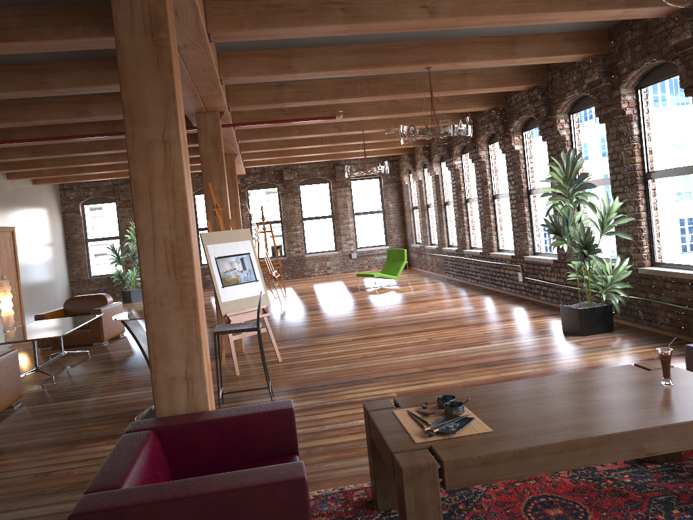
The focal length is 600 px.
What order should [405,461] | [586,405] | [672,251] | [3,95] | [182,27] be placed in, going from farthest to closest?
[672,251] → [3,95] → [182,27] → [586,405] → [405,461]

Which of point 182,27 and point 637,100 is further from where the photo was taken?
point 637,100

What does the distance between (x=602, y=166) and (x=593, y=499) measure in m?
5.40

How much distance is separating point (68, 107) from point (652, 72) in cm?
674

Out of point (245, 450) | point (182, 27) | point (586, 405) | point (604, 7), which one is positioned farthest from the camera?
point (604, 7)

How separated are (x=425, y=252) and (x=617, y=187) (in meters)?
8.70

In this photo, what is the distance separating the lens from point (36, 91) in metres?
5.94

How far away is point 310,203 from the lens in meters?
17.2

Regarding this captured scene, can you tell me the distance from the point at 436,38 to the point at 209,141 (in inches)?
121

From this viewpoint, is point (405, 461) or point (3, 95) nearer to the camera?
point (405, 461)

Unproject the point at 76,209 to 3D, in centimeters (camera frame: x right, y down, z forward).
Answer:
(-724, -61, 1609)

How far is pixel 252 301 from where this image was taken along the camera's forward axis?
685 centimetres

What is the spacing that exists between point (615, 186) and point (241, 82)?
4.43m

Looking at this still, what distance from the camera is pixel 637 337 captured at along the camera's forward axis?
6360mm

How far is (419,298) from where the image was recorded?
1084 centimetres

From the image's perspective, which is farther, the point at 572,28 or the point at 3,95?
the point at 572,28

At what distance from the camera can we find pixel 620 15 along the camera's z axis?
17.7 ft

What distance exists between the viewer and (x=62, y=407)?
5846mm

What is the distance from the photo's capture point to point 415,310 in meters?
9.61

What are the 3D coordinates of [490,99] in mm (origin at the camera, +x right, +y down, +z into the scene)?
(2310, -2137, 9632)

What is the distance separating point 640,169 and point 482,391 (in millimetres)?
4567

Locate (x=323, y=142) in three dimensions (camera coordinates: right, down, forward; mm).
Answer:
(-461, -1826, 12200)

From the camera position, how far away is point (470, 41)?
6531 millimetres
